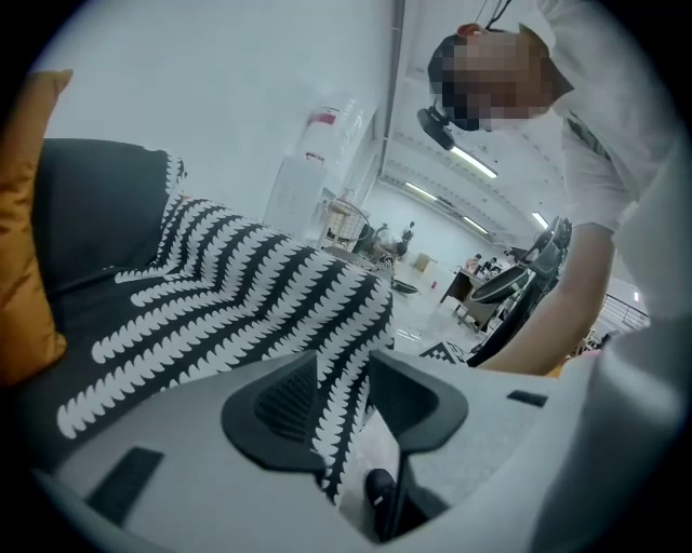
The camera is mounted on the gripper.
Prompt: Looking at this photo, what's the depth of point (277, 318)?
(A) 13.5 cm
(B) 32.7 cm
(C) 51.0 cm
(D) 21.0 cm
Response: B

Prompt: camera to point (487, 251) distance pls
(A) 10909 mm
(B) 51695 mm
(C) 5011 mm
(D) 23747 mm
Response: C

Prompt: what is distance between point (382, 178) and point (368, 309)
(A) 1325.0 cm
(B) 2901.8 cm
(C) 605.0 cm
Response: C

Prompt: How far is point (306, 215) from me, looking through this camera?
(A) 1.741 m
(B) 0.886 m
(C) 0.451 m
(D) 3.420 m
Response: B

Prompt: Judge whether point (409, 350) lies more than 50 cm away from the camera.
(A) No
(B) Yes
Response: B

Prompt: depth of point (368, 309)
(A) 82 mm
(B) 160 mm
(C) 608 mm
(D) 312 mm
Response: D

